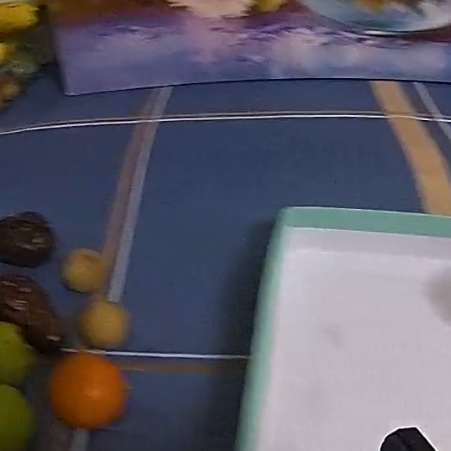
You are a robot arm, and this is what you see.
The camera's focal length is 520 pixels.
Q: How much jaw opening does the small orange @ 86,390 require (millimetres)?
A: 36 millimetres
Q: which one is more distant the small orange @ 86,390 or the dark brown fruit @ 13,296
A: the dark brown fruit
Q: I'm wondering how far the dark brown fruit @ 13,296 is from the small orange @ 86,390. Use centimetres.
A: 7.7 centimetres
